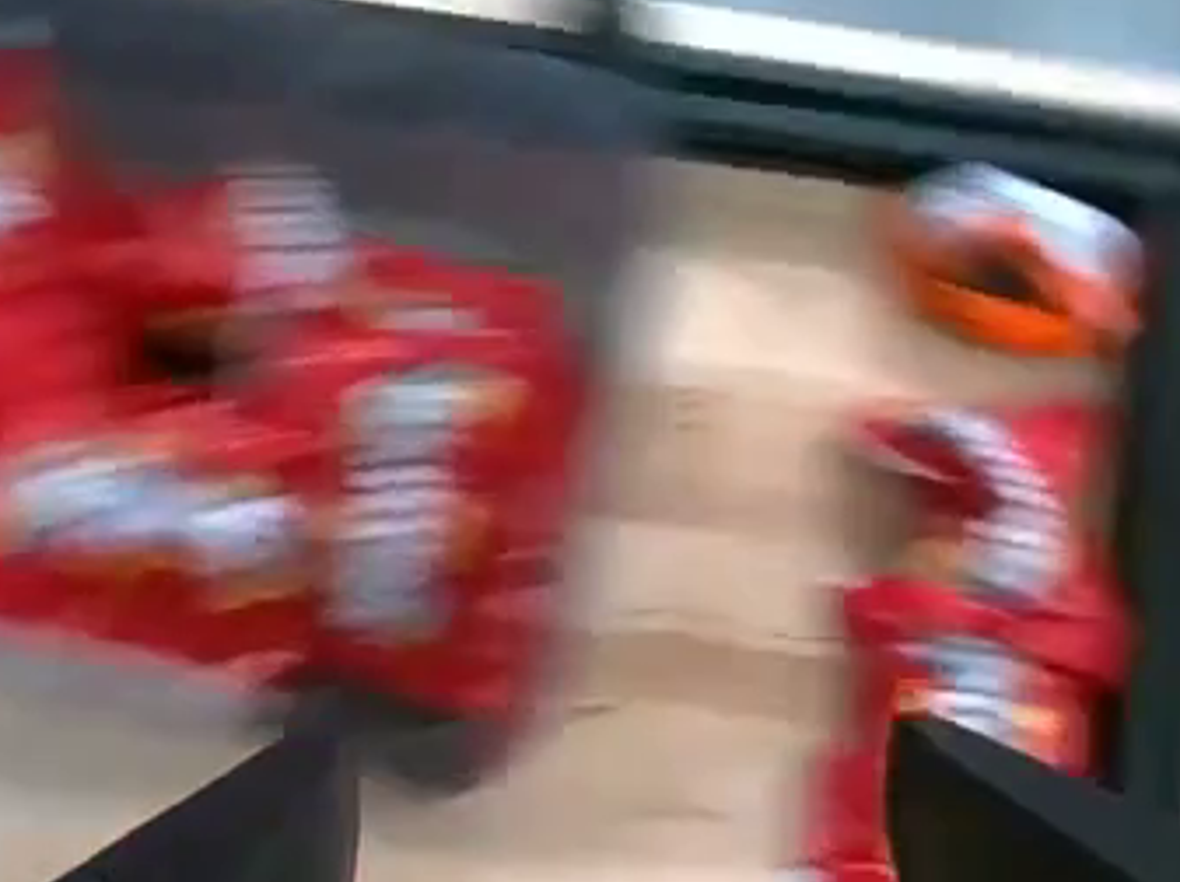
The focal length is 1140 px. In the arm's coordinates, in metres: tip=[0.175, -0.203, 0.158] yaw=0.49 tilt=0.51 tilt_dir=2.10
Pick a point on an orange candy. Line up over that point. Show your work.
Orange candy: pixel (1017, 257)
Going straight down, the gripper lands at: (586, 748)
Error right in the picture ~ 0.104 m
Error up in the picture ~ 0.119 m
Picture right, in the arm's axes = (cos(yaw), sin(yaw)) = (cos(0.49), sin(0.49)) = (0.882, 0.471)
Picture up, in the arm's axes = (-sin(yaw), cos(yaw)) = (-0.471, 0.882)
Move = error right * picture right + error up * picture up = 0.104 * (0.882, 0.471) + 0.119 * (-0.471, 0.882) = (0.036, 0.154) m
New position = tip + move = (0.175, -0.203) + (0.036, 0.154) = (0.211, -0.049) m
Distance to move = sqrt(0.036**2 + 0.154**2) = 0.158 m
Already lined up (within 0.02 m)? 0.158 >= 0.02, so no
